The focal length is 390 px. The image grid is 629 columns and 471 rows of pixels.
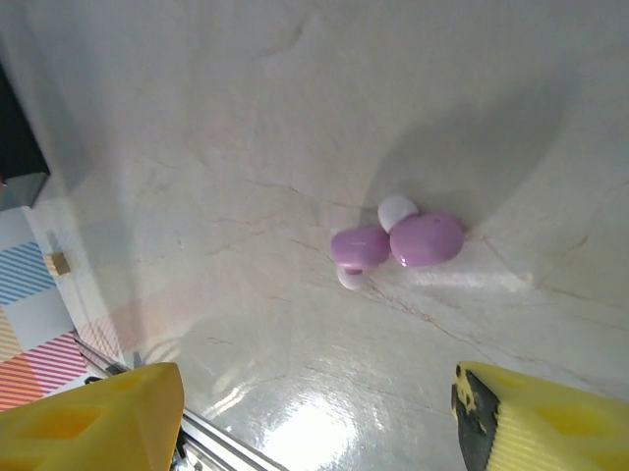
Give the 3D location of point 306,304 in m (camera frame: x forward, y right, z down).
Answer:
(0.178, -0.002, 0.031)

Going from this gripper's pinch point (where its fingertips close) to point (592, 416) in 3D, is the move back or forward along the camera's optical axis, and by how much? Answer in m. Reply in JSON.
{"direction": "back", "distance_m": 0.026}

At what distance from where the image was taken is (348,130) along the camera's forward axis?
0.420ft

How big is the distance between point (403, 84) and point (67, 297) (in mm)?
653

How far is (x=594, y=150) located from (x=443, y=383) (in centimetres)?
9.0

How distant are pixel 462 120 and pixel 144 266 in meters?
0.273

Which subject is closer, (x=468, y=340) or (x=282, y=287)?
(x=468, y=340)

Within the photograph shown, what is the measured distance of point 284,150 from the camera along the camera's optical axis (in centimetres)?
15.2

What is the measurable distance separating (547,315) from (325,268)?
81 mm

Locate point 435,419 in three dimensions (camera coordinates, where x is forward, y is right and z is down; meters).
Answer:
(0.146, 0.048, 0.070)

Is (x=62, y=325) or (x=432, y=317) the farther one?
(x=62, y=325)

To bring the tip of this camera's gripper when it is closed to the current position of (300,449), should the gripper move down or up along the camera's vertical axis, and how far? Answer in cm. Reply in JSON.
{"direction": "down", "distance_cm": 9.5}

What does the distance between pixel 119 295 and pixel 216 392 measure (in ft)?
0.542

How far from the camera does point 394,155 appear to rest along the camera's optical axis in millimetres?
119

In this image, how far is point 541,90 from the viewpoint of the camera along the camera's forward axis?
0.087 m

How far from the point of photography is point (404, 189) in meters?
0.121

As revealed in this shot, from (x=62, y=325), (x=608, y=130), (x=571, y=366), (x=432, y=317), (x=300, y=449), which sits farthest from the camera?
(x=62, y=325)

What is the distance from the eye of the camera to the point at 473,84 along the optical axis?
0.317ft

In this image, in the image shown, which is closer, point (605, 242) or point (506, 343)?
point (605, 242)

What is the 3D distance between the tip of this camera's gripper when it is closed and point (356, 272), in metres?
0.049

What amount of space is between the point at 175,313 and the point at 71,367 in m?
0.553

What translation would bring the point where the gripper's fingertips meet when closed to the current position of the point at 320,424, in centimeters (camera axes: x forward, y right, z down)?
(11.3, 0.4, 6.6)

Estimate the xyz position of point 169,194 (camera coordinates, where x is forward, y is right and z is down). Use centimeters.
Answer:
(23.5, -8.5, -2.6)

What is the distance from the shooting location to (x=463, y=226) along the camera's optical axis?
112 mm

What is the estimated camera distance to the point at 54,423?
0.229 ft

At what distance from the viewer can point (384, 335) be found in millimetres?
149

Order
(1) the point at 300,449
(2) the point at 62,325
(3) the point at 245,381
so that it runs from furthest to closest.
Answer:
(2) the point at 62,325 > (3) the point at 245,381 > (1) the point at 300,449
